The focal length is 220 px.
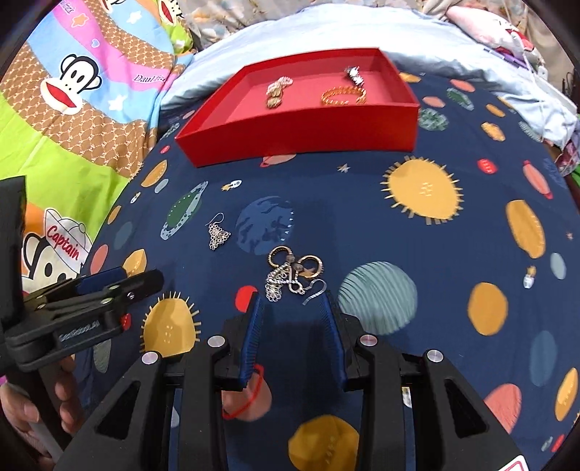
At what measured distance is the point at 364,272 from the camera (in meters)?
0.137

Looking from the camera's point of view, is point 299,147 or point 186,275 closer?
point 186,275

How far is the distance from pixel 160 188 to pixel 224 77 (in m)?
0.286

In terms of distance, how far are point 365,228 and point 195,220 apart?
15.2 centimetres

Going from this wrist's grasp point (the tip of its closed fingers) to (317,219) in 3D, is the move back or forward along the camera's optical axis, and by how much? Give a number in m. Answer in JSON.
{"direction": "forward", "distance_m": 0.036}

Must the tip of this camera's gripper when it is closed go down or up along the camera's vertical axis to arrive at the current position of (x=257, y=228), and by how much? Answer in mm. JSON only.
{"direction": "up", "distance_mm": 49}

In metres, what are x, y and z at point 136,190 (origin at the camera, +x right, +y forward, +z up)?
(-0.237, 0.277, 0.083)

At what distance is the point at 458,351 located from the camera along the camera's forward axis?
95mm

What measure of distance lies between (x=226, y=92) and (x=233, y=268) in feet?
0.901

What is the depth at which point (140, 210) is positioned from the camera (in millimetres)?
242

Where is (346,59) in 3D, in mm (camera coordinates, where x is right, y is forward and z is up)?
(90, 267, 302)

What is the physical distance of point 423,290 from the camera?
0.120 metres

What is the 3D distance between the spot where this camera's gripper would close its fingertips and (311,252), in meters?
0.041

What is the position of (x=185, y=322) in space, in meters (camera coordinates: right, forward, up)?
(-0.082, 0.152, -0.061)

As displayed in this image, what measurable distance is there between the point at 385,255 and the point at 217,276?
123 mm

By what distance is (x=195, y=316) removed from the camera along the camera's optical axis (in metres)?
0.153

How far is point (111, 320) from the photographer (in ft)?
0.274

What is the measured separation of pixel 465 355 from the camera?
0.303 feet

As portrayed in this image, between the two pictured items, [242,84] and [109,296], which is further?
[242,84]

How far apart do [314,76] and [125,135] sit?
42.1 cm

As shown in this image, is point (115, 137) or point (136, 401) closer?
point (136, 401)

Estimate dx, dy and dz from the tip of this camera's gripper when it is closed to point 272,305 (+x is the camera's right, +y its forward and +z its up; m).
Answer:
(-0.014, 0.014, -0.004)

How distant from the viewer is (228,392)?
0.394 feet

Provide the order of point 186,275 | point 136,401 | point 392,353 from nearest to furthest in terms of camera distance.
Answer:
point 136,401
point 392,353
point 186,275

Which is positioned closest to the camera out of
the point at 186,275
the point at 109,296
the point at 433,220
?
the point at 109,296

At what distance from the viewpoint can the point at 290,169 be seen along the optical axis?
0.196 metres

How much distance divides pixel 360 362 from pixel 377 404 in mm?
22
